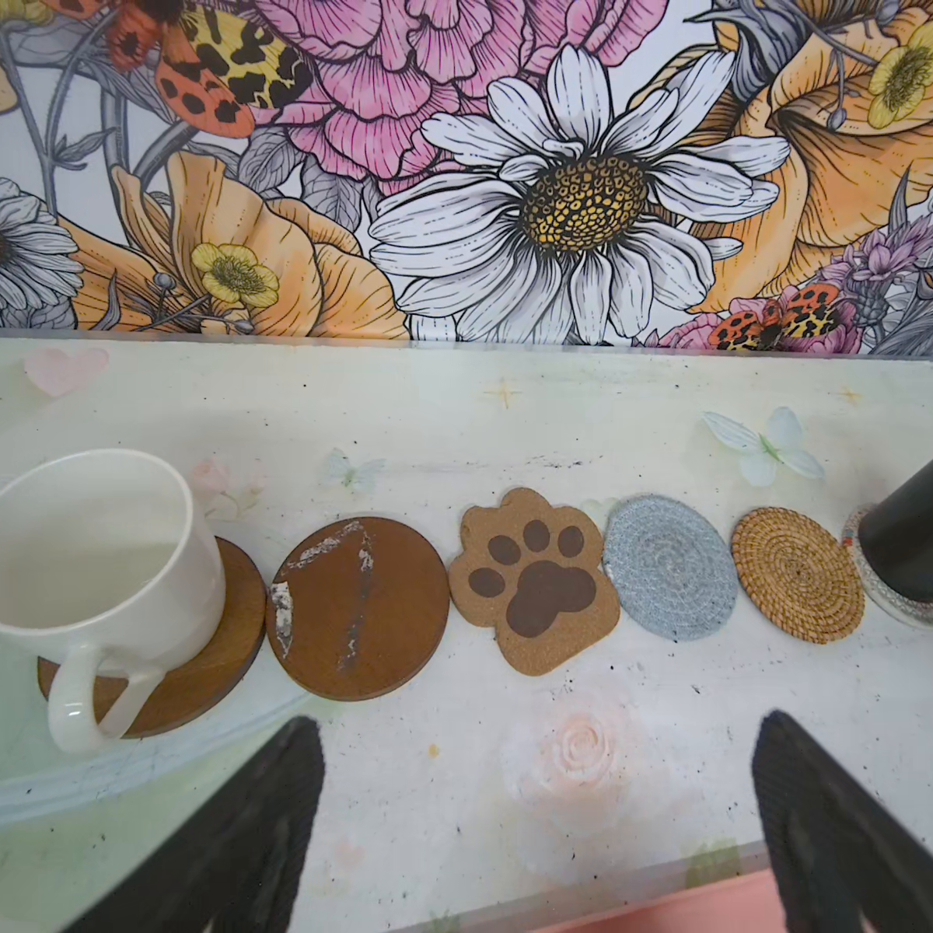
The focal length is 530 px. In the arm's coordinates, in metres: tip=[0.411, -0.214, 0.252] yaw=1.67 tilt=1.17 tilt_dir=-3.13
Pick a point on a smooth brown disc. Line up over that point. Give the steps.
Smooth brown disc: at (361, 597)
Where the gripper would land: (449, 861)
Offset right in the image ≈ -0.068 m
Offset up in the image ≈ 0.125 m
Image right, in the arm's axes = (cos(yaw), sin(yaw)) = (cos(1.67), sin(1.67)) = (-0.099, 0.995)
Image up, in the arm's axes = (-sin(yaw), cos(yaw)) = (-0.995, -0.099)
Move = offset right · image right + offset up · image up = -0.068 · (-0.099, 0.995) + 0.125 · (-0.995, -0.099) = (-0.118, -0.080) m
New position = tip + move = (0.411, -0.214) + (-0.118, -0.080) = (0.293, -0.294) m
Length of the move = √((-0.118)² + (-0.080)²) = 0.143 m
Lined up before moving (within 0.02 m)? 0.143 ≥ 0.02, so no
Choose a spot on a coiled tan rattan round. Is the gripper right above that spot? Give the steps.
Coiled tan rattan round: at (796, 568)
Where the gripper would land: (449, 861)
Offset right in the image ≈ 0.256 m
Offset up in the image ≈ 0.176 m
Image right, in the arm's axes = (cos(yaw), sin(yaw)) = (cos(1.67), sin(1.67)) = (-0.099, 0.995)
Image up, in the arm's axes = (-sin(yaw), cos(yaw)) = (-0.995, -0.099)
Move = offset right · image right + offset up · image up = 0.256 · (-0.099, 0.995) + 0.176 · (-0.995, -0.099) = (-0.200, 0.237) m
New position = tip + move = (0.411, -0.214) + (-0.200, 0.237) = (0.211, 0.023) m
Length of the move = √((-0.200)² + 0.237²) = 0.310 m
Lined up (within 0.02 m)? 0.310 ≥ 0.02, so no
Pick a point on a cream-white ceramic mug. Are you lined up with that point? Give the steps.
Cream-white ceramic mug: at (65, 529)
Where the gripper would land: (449, 861)
Offset right in the image ≈ -0.198 m
Offset up in the image ≈ 0.114 m
Image right, in the arm's axes = (cos(yaw), sin(yaw)) = (cos(1.67), sin(1.67)) = (-0.099, 0.995)
Image up, in the arm's axes = (-sin(yaw), cos(yaw)) = (-0.995, -0.099)
Move = offset right · image right + offset up · image up = -0.198 · (-0.099, 0.995) + 0.114 · (-0.995, -0.099) = (-0.094, -0.208) m
New position = tip + move = (0.411, -0.214) + (-0.094, -0.208) = (0.317, -0.422) m
Length of the move = √((-0.094)² + (-0.208)²) = 0.228 m
Lined up (within 0.02 m)? 0.228 ≥ 0.02, so no
